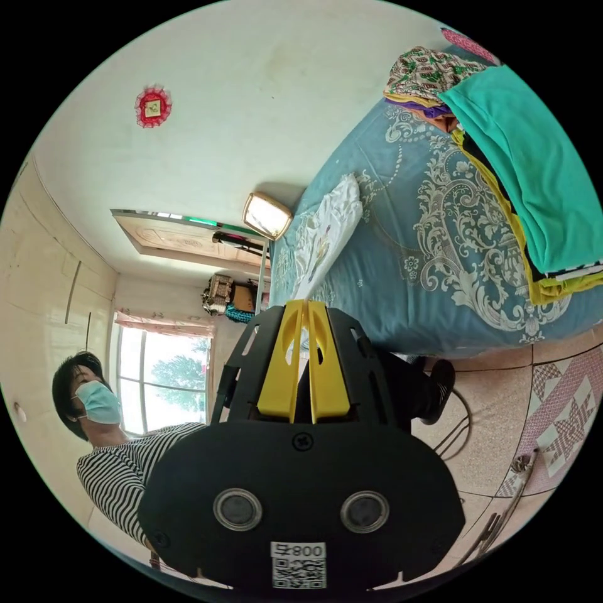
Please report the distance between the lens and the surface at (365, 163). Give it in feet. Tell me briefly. The depth is 1.8 ft.
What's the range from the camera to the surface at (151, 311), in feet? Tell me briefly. Roughly 9.2 ft.
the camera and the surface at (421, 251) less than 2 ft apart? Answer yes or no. yes
